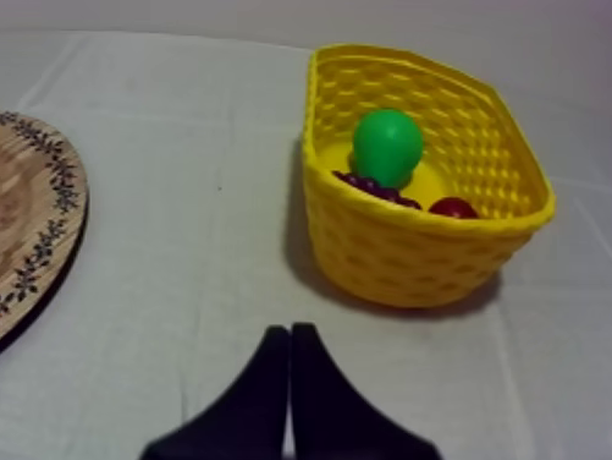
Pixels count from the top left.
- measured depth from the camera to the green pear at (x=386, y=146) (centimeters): 38.0
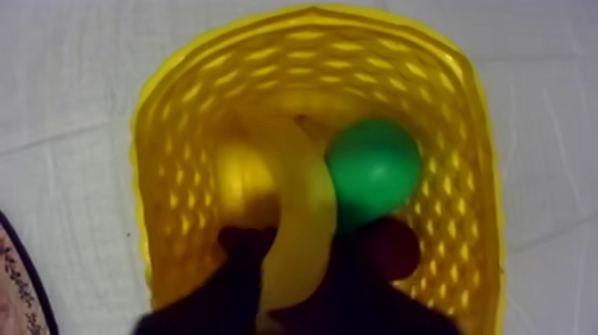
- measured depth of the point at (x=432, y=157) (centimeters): 20.7
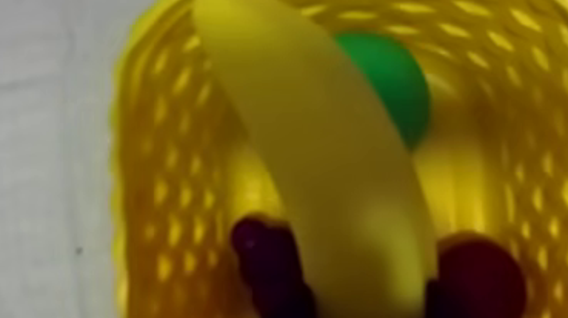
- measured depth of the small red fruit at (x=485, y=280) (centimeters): 23.5
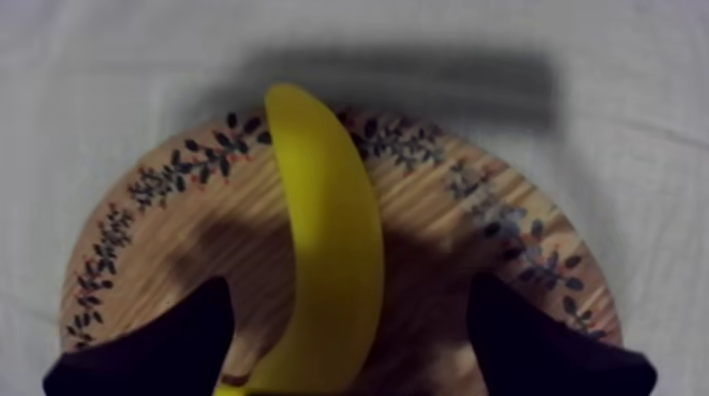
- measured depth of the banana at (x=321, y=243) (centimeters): 13.9
